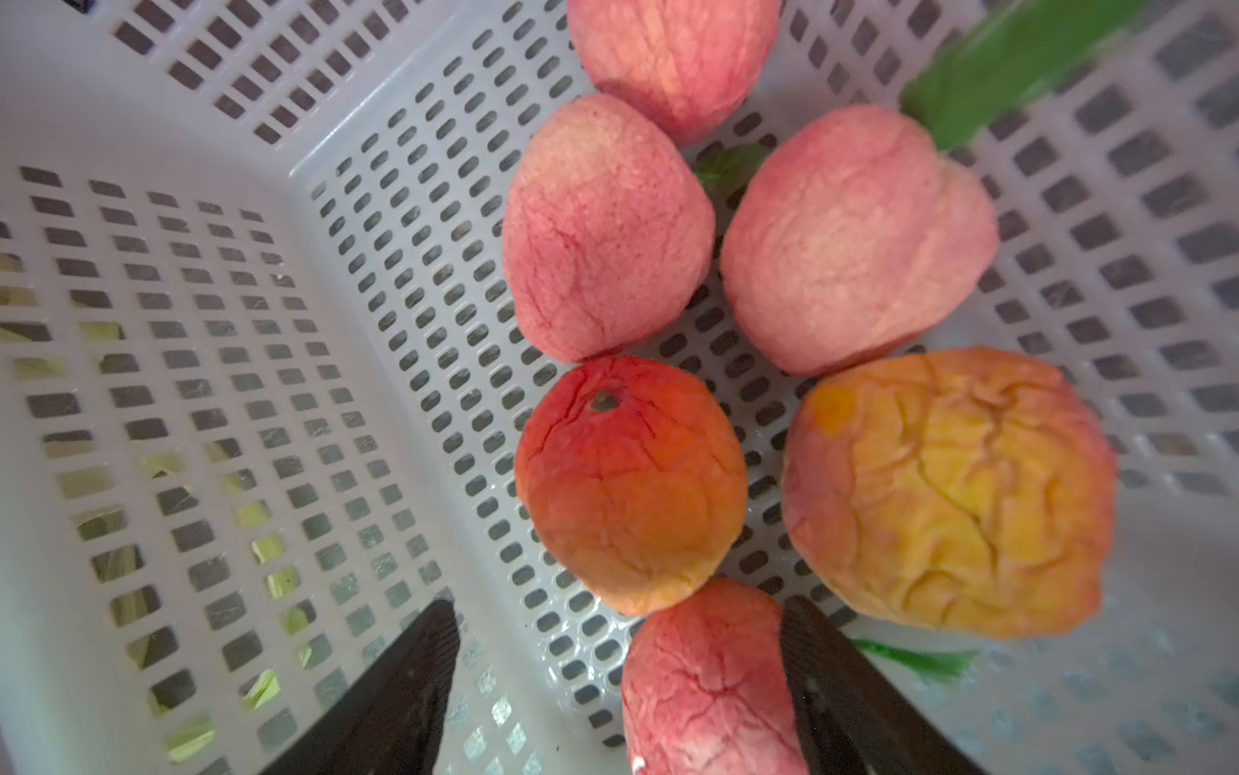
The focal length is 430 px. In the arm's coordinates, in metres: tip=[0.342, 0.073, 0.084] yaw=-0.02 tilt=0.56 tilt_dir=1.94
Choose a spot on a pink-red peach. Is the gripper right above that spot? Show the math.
Pink-red peach: at (711, 684)
Where the gripper would land: (630, 593)
Gap right in the picture: about 0.020 m
Gap up in the picture: about -0.020 m
Picture right, in the arm's axes = (cos(yaw), sin(yaw)) = (cos(-0.02), sin(-0.02)) = (1.000, -0.020)
Picture up, in the arm's axes = (-sin(yaw), cos(yaw)) = (0.020, 1.000)
Move = gap right * picture right + gap up * picture up = 0.020 * (1.000, -0.020) + (-0.020) * (0.020, 1.000) = (0.020, -0.020) m
Target = tip + move = (0.342, 0.073) + (0.020, -0.020) = (0.362, 0.053) m
Distance to move = sqrt(0.020^2 + (-0.020)^2) = 0.028 m
Lined up (within 0.02 m)? 0.028 >= 0.02, so no
